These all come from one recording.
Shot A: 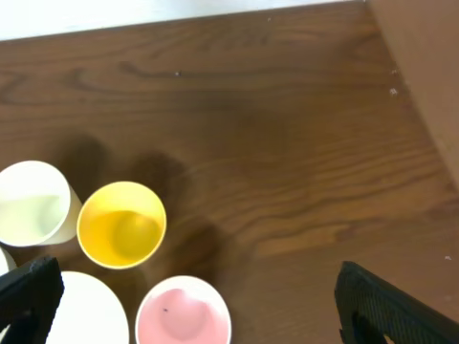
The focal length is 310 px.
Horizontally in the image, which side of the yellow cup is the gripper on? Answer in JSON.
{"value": "right"}
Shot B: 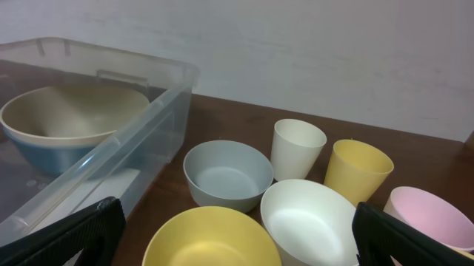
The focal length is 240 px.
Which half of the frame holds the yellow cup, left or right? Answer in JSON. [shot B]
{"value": "right"}
